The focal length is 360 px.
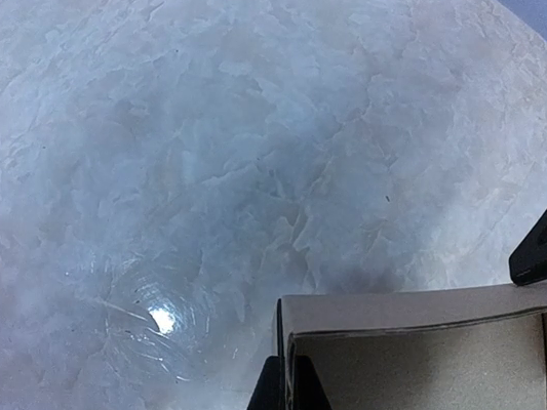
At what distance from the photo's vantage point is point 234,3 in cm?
28.8

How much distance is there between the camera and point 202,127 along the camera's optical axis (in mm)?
248

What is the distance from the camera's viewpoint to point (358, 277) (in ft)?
0.730

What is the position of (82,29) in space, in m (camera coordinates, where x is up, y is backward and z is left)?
(0.158, -0.273, 0.176)

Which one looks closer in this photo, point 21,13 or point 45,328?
point 45,328

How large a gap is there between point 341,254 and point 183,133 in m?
0.135

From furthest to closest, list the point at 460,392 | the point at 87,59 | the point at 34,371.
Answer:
1. the point at 87,59
2. the point at 34,371
3. the point at 460,392

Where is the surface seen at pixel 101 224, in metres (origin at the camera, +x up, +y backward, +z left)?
(-0.014, -0.222, 0.114)

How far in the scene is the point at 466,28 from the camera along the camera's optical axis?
30.3cm

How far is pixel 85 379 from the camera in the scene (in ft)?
0.625

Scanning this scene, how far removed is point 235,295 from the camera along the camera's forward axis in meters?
0.215

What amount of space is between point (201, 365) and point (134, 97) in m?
0.194

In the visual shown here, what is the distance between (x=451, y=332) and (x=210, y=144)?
19.0cm

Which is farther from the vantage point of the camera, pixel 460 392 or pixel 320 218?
pixel 320 218

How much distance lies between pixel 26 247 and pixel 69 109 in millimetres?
111

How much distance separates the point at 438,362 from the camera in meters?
0.109

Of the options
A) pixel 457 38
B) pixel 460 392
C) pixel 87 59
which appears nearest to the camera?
pixel 460 392

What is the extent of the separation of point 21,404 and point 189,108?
0.246 meters

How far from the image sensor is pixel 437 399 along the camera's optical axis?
0.104 metres

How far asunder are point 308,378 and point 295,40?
0.870 feet

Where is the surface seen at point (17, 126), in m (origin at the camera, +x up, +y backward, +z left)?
(0.061, -0.240, 0.208)

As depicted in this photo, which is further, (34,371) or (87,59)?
(87,59)

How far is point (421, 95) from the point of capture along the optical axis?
269 mm
